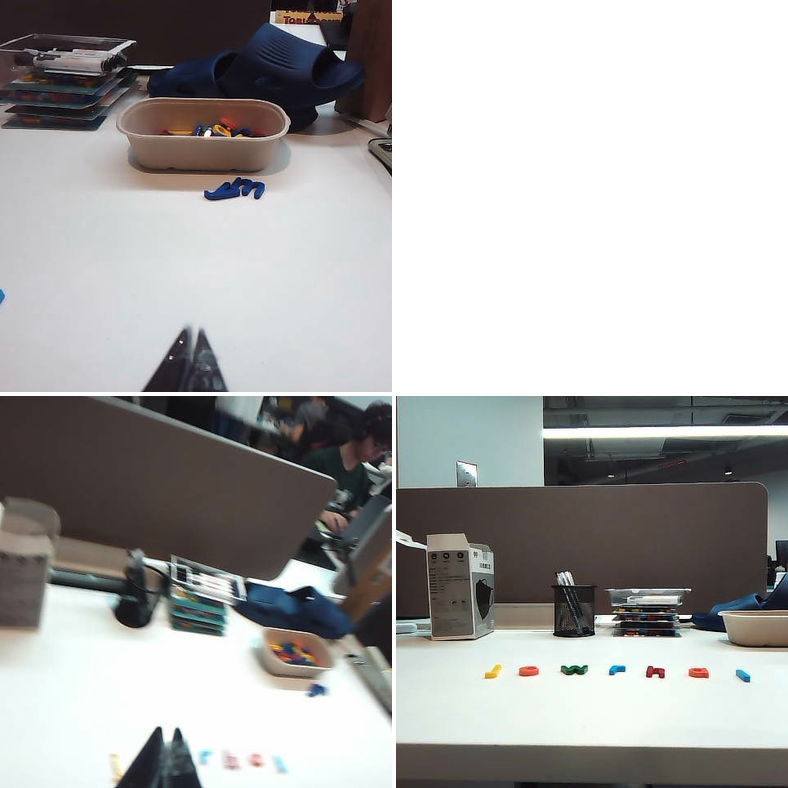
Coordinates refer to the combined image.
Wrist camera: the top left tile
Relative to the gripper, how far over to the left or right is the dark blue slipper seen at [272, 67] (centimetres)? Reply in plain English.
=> Roughly 5.6 centimetres to the right.
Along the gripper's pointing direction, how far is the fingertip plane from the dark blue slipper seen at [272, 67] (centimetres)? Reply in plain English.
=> 41.9 centimetres or so.
